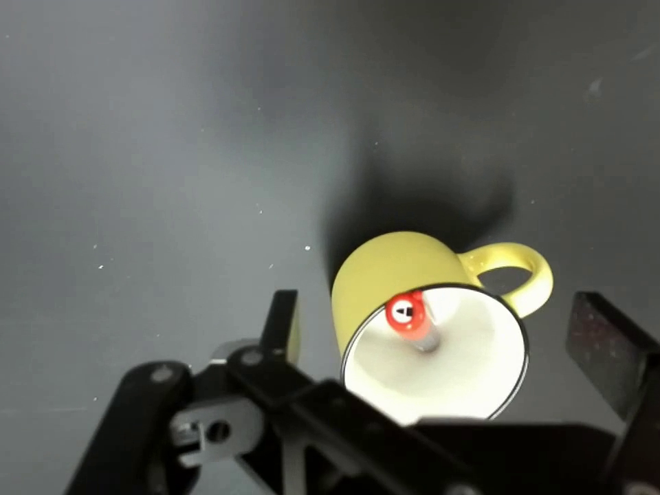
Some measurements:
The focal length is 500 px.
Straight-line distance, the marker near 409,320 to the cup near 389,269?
Approx. 2.2 inches.
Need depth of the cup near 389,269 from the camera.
Approx. 10.3 inches.
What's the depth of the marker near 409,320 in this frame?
Approx. 8.2 inches.
